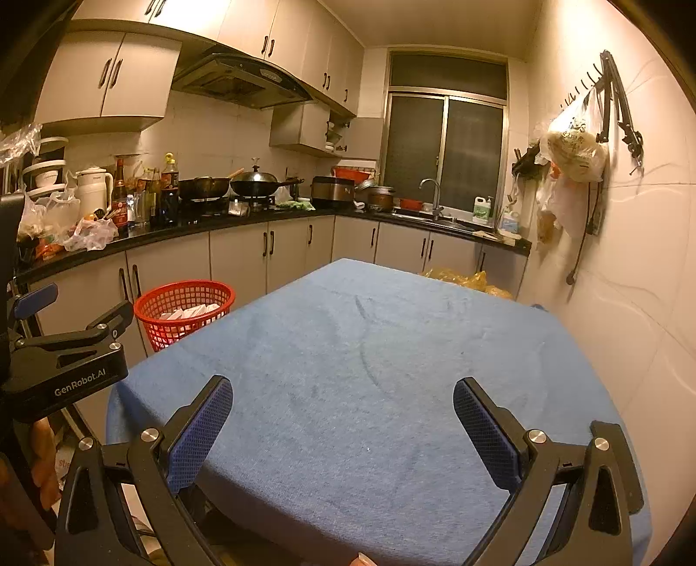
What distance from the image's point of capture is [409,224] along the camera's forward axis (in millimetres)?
1710

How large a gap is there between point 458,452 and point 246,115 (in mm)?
2033

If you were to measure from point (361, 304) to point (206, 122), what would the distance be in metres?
1.536

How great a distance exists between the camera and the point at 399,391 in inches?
11.63

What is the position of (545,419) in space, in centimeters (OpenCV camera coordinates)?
(26.3, 15.4, 24.5)

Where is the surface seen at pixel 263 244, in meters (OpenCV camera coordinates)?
(-0.410, -0.287, 1.323)

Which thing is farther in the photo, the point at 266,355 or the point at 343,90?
the point at 343,90

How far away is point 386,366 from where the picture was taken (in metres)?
0.342

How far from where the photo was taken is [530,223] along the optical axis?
1.400 meters

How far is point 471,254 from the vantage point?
5.176ft

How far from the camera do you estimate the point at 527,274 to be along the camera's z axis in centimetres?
137.9

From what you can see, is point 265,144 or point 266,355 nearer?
point 266,355

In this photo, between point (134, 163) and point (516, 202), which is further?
point (516, 202)

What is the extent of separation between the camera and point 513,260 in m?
1.454

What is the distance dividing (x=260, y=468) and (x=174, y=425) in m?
0.150

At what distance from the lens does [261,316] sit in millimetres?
422

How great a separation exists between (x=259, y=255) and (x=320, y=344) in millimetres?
1062

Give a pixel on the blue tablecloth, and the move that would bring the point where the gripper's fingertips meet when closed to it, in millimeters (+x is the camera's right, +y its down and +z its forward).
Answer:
[370,348], offset (39, 33, 246)
